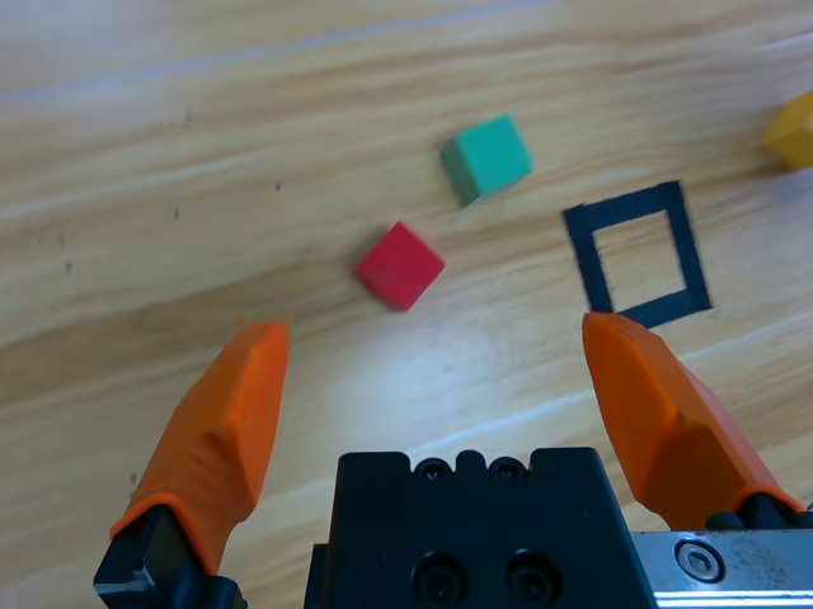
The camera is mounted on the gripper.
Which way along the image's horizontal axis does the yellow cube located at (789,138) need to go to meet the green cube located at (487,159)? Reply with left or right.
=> left
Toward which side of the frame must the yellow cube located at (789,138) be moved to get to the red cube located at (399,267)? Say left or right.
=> left
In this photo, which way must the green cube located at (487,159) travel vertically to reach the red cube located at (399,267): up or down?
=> down
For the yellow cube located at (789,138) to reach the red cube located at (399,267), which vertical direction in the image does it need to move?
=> down
